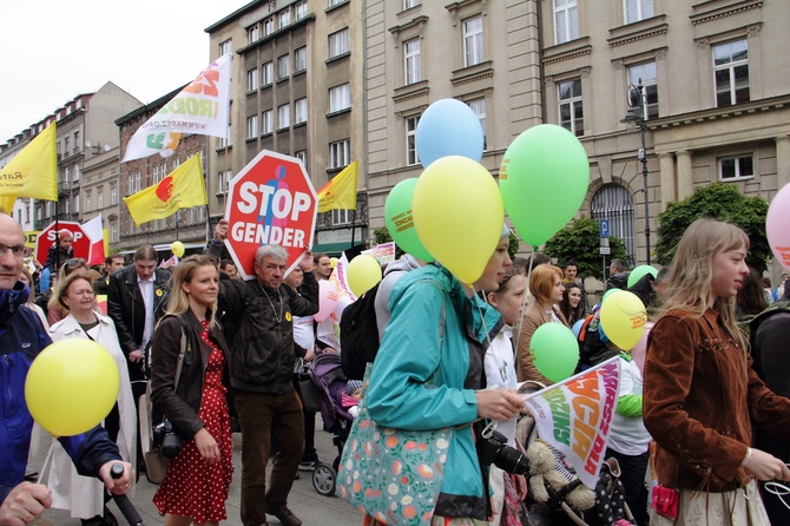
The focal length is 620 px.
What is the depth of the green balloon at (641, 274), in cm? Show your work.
Endpoints: (627, 282), (658, 270)
Physical span ≈ 37.0 cm
Apparent span = √((658 - 627)² + (282 - 270)²) = 33 px
Distance from the camera = focal length · physical span / apparent span = 620 · 37.0 / 33 = 695.2 cm
